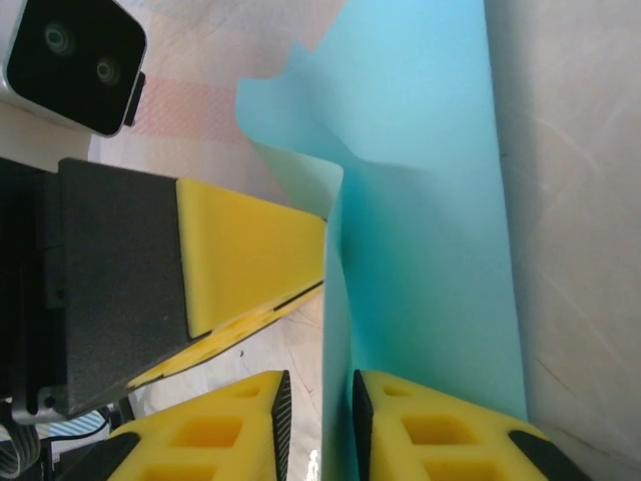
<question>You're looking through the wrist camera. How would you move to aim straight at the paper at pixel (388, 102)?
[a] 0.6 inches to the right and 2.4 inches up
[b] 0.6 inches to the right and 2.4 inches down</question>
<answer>a</answer>
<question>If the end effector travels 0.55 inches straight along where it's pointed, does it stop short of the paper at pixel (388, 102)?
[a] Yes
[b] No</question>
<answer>a</answer>
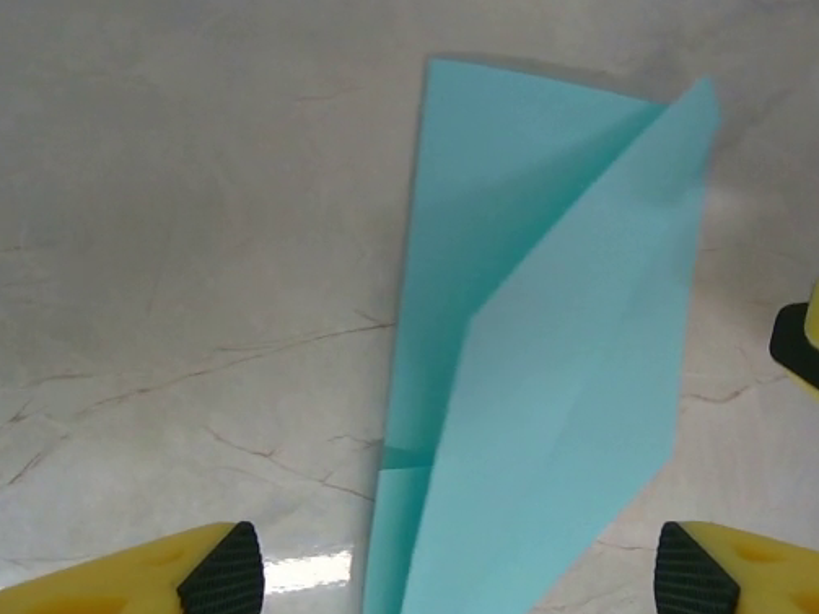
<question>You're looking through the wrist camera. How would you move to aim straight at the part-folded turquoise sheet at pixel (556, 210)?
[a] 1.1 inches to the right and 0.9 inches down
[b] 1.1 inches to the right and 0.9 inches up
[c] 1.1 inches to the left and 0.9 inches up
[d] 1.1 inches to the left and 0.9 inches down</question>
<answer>b</answer>
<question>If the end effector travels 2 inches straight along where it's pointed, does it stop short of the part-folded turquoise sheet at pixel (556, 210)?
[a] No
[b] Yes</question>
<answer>b</answer>
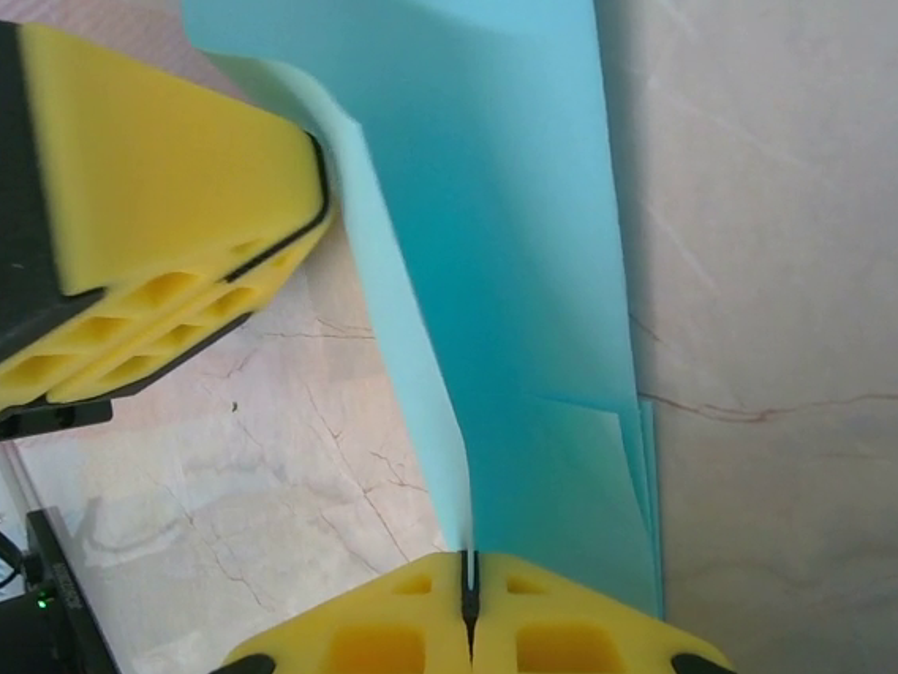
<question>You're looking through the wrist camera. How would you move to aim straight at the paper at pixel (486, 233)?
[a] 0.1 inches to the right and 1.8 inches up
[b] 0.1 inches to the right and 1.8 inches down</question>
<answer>a</answer>
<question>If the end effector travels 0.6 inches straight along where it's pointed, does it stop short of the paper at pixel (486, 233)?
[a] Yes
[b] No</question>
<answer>a</answer>
